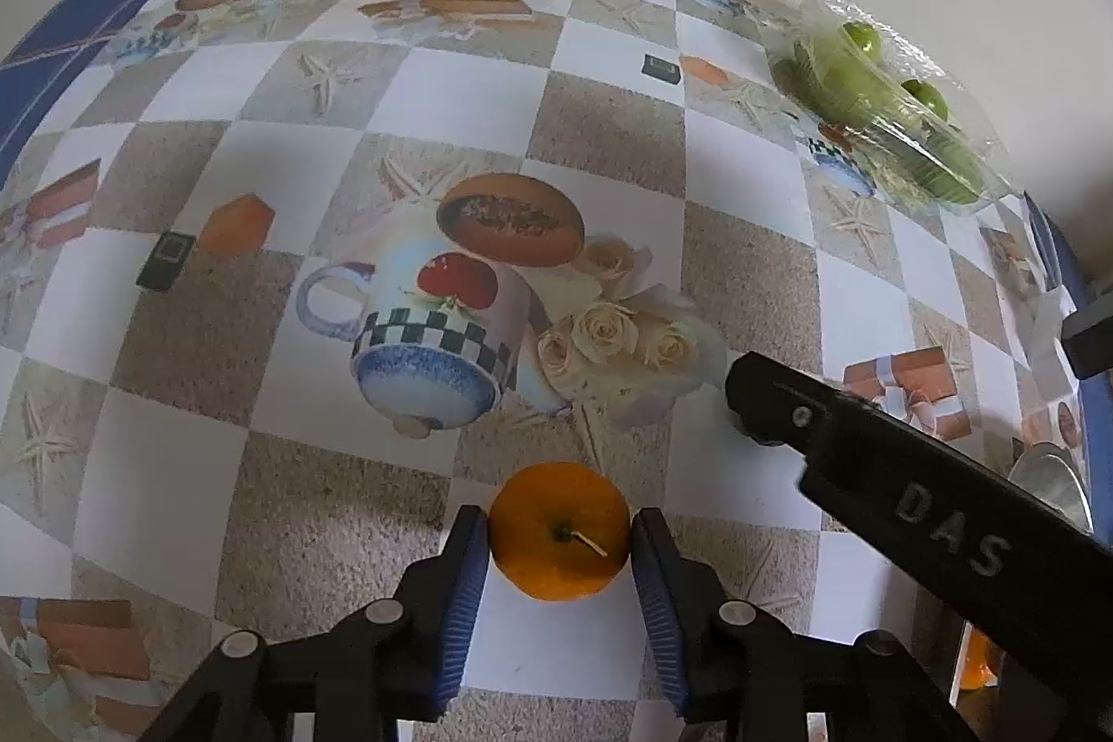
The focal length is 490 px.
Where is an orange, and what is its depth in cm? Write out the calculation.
Position in the image: (556, 521)
Edges: (555, 462), (564, 600)
Apparent size = sqrt((564 - 555)**2 + (600 - 462)**2) = 138 px
True size ~ 3.5 cm
Distance from the camera = focal length * true size / apparent size = 490 * 3.5 / 138 = 12.4 cm
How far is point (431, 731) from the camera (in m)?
0.114
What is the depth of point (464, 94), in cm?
17.9
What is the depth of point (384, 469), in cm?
13.5
